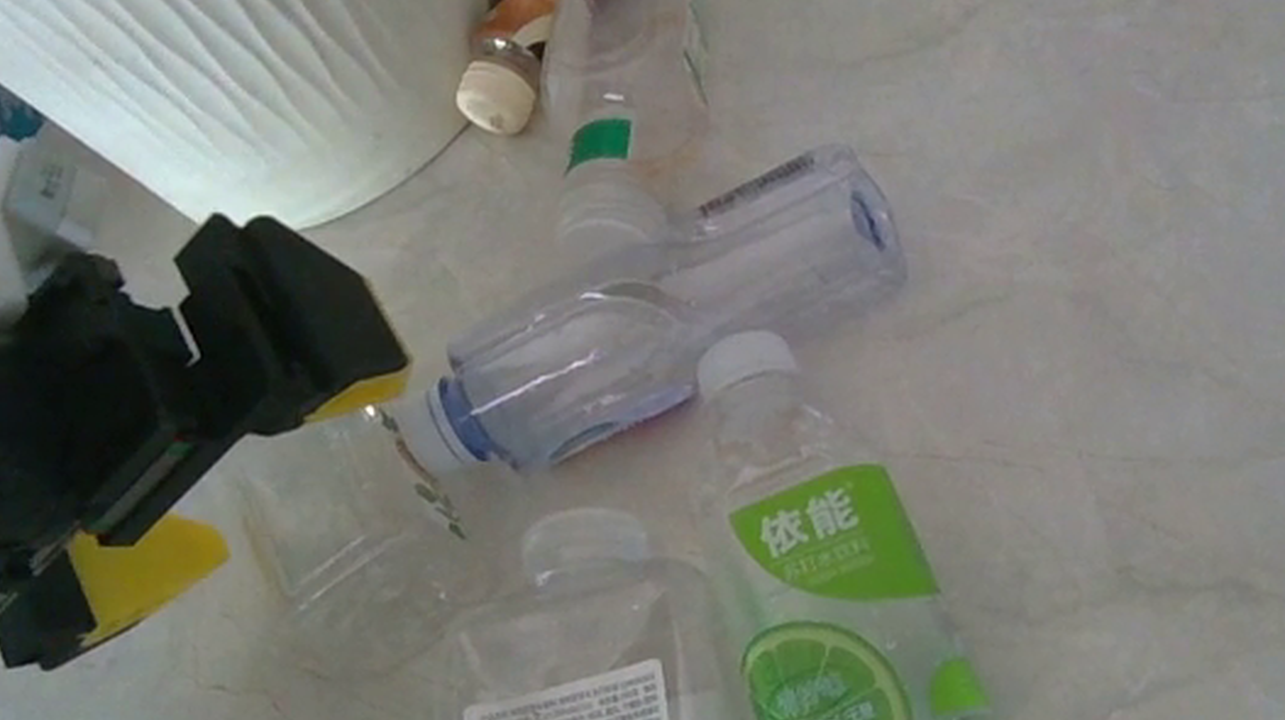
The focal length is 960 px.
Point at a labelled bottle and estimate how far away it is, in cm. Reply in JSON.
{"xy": [863, 687], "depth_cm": 23.5}
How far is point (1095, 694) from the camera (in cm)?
27.1
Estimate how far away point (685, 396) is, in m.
0.337
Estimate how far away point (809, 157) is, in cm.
32.2
